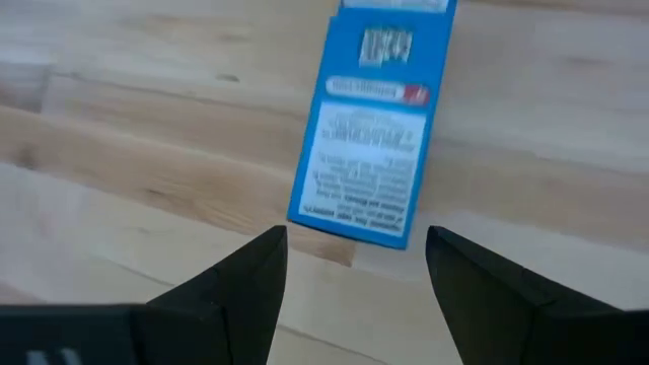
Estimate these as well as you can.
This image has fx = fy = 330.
What's the range from the camera to the surface at (x=601, y=194)? Maybe 155 millimetres.
What's the range from the camera to the surface at (x=302, y=200)? Maybe 115 millimetres.
What's the range from the camera to the surface at (x=572, y=19)? Maybe 164 millimetres.
